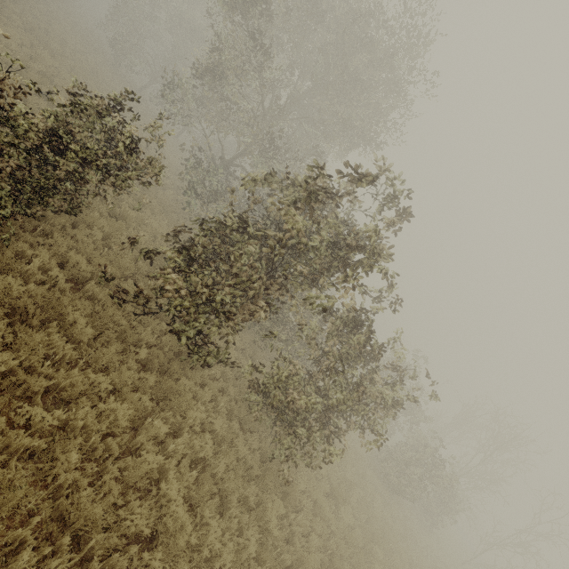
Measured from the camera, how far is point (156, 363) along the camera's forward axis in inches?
289

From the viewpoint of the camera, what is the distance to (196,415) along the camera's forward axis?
22.9ft

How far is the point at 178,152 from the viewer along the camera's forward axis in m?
30.5

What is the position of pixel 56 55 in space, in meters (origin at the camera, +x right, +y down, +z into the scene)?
(-12.48, -12.53, 15.57)

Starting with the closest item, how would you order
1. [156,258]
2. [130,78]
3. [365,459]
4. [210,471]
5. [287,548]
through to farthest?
1. [210,471]
2. [287,548]
3. [156,258]
4. [365,459]
5. [130,78]

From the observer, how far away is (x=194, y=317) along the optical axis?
20.7 ft

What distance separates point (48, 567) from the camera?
130 inches

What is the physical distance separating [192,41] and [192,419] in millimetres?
32679

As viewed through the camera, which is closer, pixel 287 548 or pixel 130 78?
pixel 287 548

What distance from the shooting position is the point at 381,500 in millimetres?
15383

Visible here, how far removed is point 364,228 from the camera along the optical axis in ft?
20.5

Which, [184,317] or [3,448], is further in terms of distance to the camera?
[184,317]

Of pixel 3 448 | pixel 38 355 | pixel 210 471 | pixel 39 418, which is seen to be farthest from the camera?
pixel 210 471

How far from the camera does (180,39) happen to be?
90.1ft

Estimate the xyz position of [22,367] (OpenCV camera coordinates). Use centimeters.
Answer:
(-429, 136, 466)

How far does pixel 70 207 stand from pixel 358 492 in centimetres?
1607

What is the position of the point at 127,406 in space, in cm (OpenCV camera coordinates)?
(-297, 231, 539)

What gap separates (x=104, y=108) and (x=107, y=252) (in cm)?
453

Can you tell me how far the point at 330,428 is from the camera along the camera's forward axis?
27.1 feet

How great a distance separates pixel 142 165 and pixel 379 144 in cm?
1510

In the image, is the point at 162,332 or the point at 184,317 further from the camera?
the point at 162,332

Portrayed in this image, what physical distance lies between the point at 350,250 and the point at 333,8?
1737 centimetres
